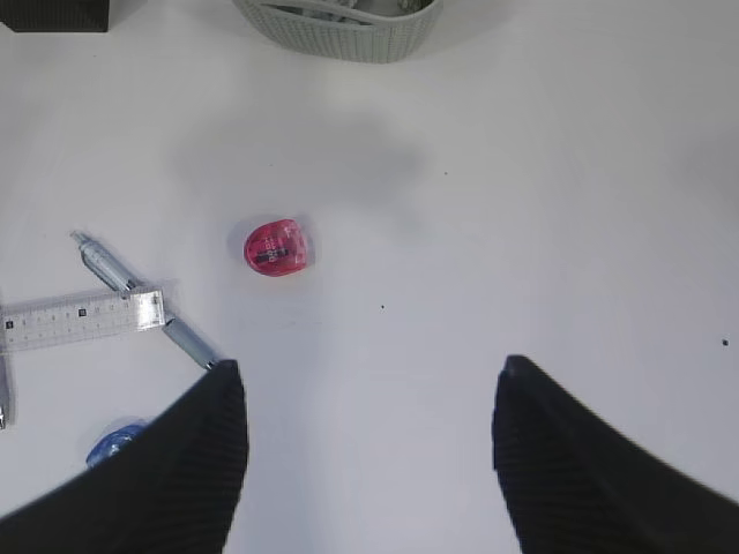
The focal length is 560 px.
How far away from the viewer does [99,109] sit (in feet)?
1.376

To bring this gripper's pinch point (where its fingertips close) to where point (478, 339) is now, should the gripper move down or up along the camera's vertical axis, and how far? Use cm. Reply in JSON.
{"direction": "down", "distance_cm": 3.4}

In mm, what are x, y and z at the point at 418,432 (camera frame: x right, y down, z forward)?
(32, 122, 391)

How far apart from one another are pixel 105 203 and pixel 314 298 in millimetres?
166

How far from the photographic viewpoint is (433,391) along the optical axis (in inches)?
15.52

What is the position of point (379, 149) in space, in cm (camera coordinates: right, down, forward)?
(0.6, -7.7, 41.3)

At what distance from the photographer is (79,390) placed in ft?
1.300

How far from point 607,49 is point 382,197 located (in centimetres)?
19.8

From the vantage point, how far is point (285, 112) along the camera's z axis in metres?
0.417

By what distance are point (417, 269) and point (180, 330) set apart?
0.559ft

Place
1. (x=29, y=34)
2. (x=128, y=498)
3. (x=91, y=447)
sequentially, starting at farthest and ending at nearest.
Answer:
(x=29, y=34)
(x=91, y=447)
(x=128, y=498)

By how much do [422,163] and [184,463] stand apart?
34.7 centimetres

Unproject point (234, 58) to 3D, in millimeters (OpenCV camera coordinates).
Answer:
(-101, -146, 422)

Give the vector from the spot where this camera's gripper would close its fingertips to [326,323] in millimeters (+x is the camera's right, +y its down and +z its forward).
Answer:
(-31, 23, 279)

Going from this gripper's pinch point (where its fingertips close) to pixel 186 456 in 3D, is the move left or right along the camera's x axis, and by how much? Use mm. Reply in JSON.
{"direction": "left", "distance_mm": 27}

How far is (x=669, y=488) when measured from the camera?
0.072m

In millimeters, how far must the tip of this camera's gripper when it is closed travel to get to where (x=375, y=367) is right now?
280

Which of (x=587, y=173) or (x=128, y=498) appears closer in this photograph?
(x=128, y=498)

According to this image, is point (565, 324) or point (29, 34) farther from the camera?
point (29, 34)

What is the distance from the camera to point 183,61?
423 millimetres

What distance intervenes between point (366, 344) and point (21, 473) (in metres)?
0.252

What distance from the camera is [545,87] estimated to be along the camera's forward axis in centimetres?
41.6

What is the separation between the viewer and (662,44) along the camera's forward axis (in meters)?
0.418

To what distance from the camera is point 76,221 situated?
410 millimetres

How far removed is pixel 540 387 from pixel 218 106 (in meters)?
0.372

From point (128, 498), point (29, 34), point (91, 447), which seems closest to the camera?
point (128, 498)
